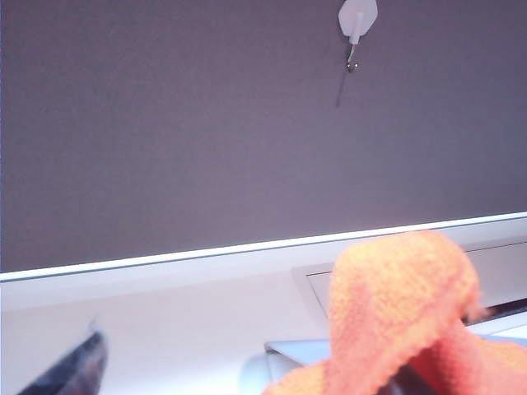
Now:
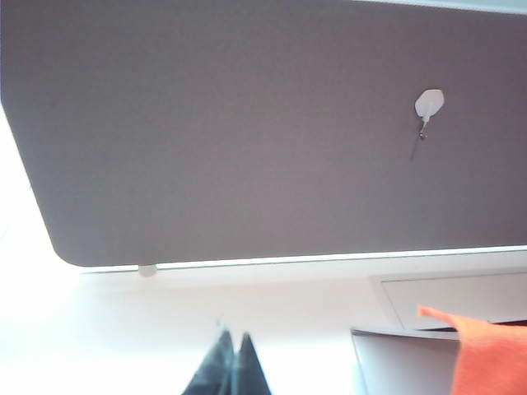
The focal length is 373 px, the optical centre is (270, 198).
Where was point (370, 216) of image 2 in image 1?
[288, 188]
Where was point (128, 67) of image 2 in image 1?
out of view
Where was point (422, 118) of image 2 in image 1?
[350, 38]
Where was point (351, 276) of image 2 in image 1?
[268, 270]
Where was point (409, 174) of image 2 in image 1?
[336, 128]
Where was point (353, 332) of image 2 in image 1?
[267, 348]
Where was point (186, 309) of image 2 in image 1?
[15, 342]
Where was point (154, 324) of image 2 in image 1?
out of view
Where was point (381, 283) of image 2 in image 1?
[307, 277]
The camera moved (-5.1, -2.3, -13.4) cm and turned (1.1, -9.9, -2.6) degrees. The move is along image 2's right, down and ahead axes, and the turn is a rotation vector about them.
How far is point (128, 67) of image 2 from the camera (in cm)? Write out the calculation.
Match in image 1: out of view, so can't triangulate
Depth by eye ≈ 32.1 cm
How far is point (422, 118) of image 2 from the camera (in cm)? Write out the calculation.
Match in image 1: (350, 38)
Lens distortion: small
Without the rotation = (350, 38) rotated by (-1.1, 9.9, 2.6) degrees = (427, 43)
Disparity in y = 43 - 118 = -75 px
Pixels from centre = 43 - 198 = -155 px
Depth = (focal length * move down - pixels from centre * move ahead) / disparity = (373 * (-2.3) - (-155) * (-13.4)) / (-75) = (-857.9 - 2077) / (-75) = -2934.9 / (-75) = 39.1 cm
